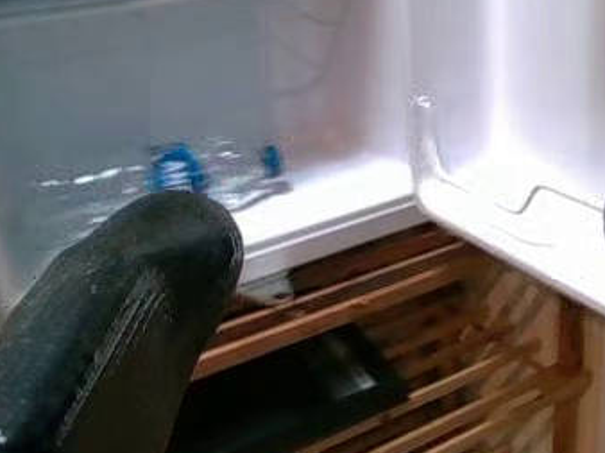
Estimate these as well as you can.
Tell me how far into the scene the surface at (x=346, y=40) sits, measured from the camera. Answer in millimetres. ~688 mm
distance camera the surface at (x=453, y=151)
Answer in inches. ~23 in
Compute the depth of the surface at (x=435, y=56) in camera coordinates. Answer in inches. ~22 in
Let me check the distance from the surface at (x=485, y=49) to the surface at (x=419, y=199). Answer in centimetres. ~13 cm
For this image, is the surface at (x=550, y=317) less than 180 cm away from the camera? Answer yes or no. Yes
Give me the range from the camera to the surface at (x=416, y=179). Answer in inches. ~23 in
